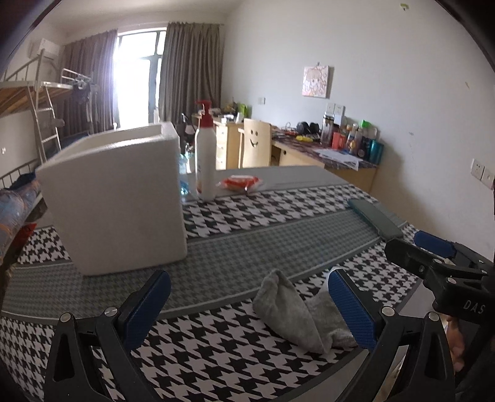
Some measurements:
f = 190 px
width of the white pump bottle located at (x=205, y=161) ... 3.9 cm
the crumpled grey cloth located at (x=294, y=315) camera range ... 17.2 cm
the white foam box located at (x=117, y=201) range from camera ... 16.2 cm
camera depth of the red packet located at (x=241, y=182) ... 42.5 cm
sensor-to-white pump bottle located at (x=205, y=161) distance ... 34.4 cm
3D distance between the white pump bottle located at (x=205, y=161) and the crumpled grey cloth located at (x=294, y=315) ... 29.6 cm
